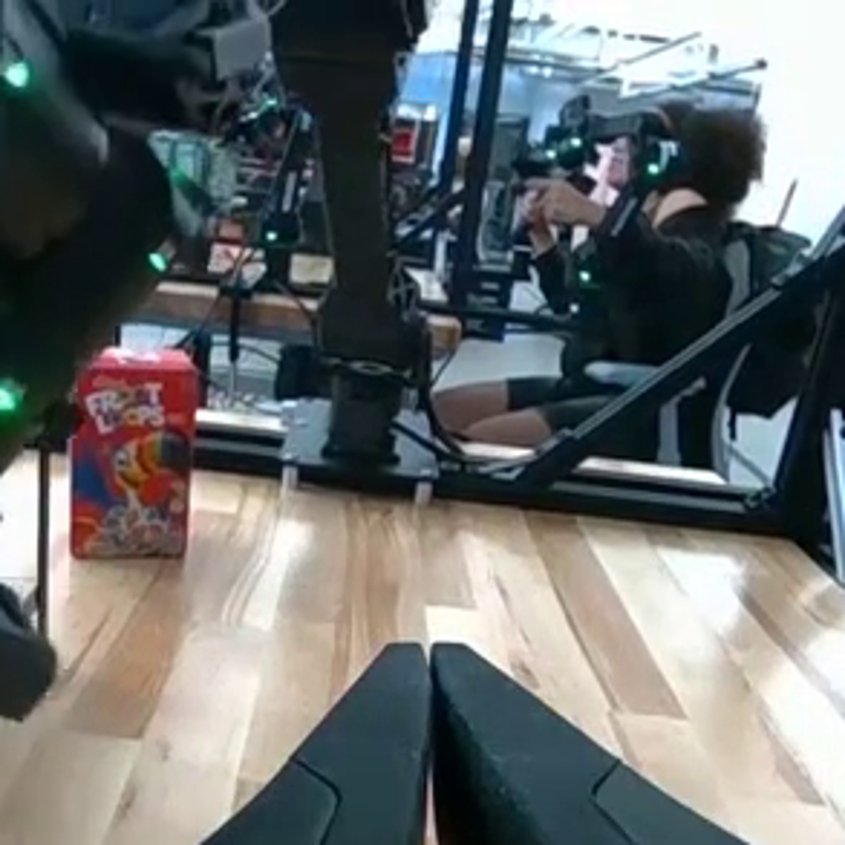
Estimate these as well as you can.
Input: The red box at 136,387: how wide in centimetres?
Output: 6.9 cm
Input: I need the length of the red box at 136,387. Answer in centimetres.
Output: 12.6 cm
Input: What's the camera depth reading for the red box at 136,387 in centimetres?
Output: 54.8 cm
